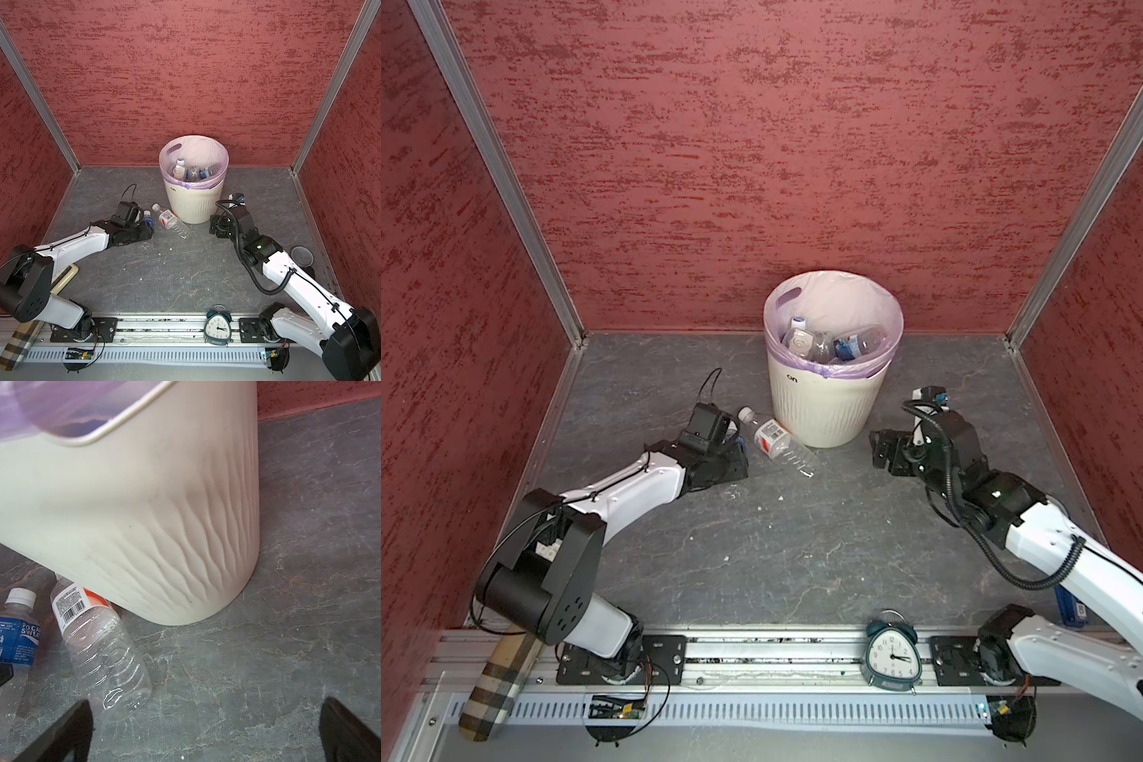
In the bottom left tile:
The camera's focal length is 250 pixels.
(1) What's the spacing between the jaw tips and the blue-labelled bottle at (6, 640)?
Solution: Approx. 0.302 m
